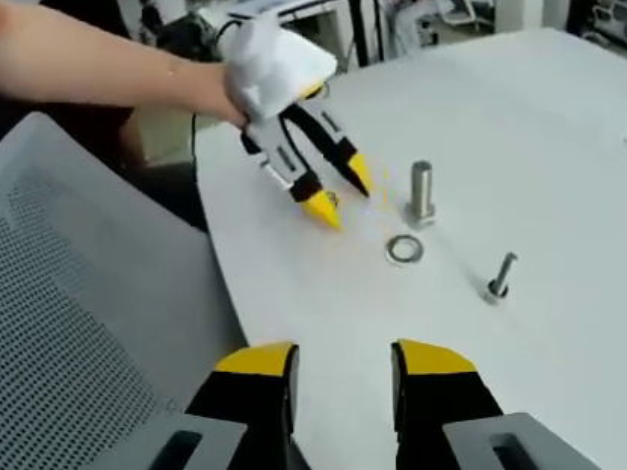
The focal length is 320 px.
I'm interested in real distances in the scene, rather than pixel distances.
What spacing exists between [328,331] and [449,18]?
8.295ft

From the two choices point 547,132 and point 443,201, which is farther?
point 547,132

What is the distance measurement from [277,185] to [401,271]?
0.195 meters

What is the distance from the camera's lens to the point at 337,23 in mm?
1895

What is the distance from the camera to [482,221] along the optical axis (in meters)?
0.294

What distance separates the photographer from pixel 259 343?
264mm

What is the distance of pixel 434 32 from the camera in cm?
205.4

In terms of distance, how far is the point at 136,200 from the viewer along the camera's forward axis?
0.977 ft

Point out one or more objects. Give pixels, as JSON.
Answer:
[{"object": "mesh chair", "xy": [55, 339]}]

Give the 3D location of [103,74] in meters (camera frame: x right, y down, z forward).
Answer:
(-0.187, -0.132, 0.208)

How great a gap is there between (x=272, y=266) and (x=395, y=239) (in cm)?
12.3

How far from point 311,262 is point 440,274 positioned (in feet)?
0.398

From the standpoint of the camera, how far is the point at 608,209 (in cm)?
25.5

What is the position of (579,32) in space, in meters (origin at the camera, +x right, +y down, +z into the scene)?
(3.290, -2.417, 2.298)

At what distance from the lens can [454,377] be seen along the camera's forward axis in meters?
0.082

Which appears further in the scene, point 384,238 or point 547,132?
point 547,132

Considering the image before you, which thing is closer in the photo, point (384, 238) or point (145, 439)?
point (145, 439)

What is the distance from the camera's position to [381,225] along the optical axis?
32.0 centimetres
